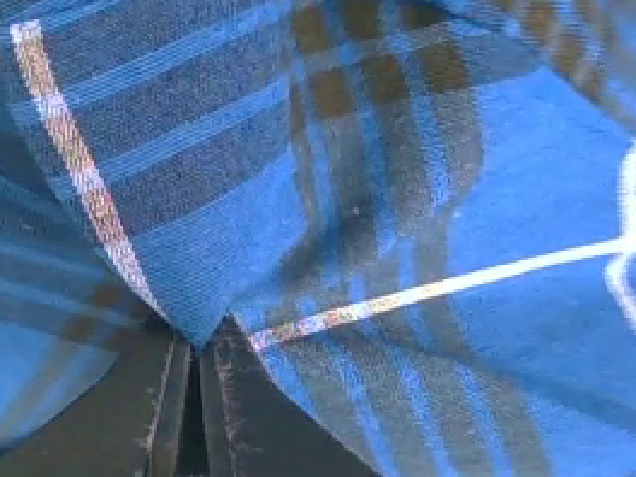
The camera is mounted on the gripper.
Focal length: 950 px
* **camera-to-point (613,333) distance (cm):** 18.5
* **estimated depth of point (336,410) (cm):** 17.0
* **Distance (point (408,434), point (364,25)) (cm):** 7.6
